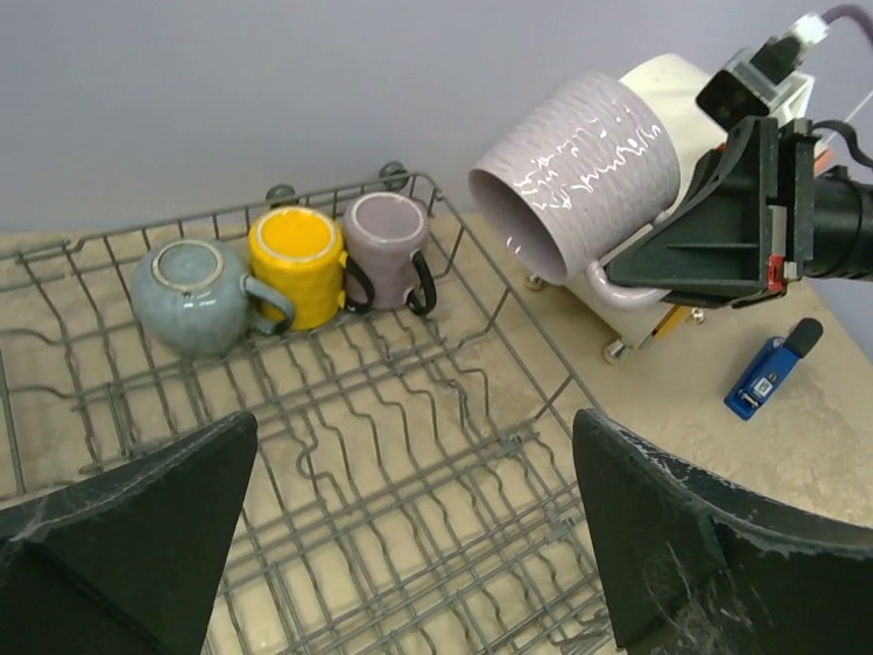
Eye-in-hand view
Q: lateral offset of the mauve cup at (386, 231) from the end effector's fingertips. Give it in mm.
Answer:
Left by 43 millimetres
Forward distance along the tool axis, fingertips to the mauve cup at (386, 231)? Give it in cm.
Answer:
~32.3 centimetres
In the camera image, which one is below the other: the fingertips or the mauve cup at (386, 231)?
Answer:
The fingertips
